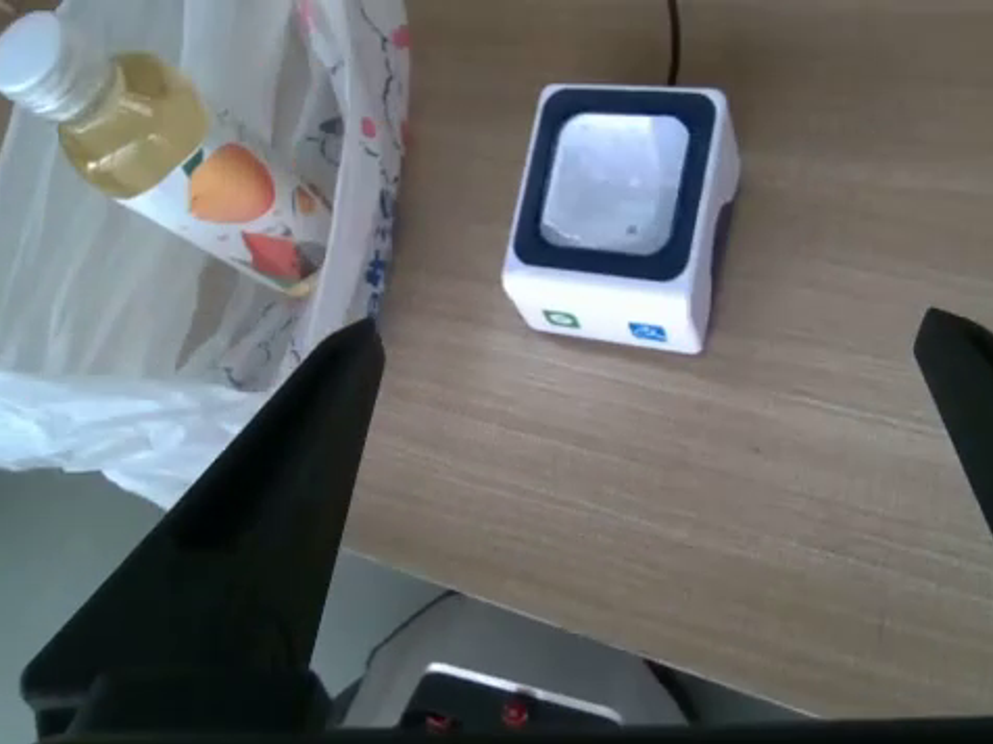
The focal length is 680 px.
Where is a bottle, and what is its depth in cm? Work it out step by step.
Pixel: (163, 153)
Edges: (128, 207), (196, 92)
Apparent size = sqrt((196 - 128)^2 + (207 - 92)^2) = 134 px
Actual size ≈ 6.3 cm
Depth = focal length * actual size / apparent size = 680 * 6.3 / 134 = 32.0 cm
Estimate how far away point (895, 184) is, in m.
0.369
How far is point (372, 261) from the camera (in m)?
0.402
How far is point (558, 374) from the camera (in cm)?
38.0
